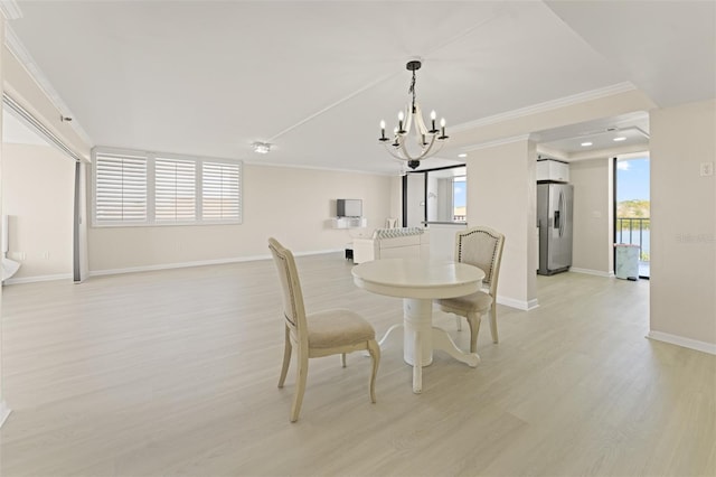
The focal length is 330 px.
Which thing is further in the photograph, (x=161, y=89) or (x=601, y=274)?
(x=601, y=274)

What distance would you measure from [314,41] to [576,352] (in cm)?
327

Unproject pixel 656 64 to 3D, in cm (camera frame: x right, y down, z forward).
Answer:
(192, -112, 211)

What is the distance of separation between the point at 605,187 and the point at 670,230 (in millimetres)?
3609

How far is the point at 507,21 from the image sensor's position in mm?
2107

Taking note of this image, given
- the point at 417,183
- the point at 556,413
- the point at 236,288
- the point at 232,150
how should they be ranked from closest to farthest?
the point at 556,413
the point at 236,288
the point at 232,150
the point at 417,183

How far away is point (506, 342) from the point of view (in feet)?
9.87

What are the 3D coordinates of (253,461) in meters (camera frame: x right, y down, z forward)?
(-0.50, 1.07, 1.57)

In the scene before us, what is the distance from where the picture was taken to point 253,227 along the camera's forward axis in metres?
8.09

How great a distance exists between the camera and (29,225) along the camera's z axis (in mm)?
5652

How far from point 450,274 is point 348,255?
5.78 m

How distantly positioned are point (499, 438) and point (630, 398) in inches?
41.6

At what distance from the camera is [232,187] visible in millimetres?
7789

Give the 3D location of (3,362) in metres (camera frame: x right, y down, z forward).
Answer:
(-2.80, 0.98, 2.59)

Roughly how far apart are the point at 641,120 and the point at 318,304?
169 inches

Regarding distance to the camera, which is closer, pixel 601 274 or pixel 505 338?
pixel 505 338

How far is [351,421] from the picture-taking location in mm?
1884

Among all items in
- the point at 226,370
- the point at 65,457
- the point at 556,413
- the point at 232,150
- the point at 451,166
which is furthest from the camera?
the point at 451,166

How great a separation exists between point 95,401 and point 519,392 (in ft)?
9.02

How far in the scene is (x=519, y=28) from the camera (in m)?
2.18

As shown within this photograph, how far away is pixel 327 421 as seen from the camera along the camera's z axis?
6.18 ft

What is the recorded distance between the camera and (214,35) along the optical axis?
7.64ft
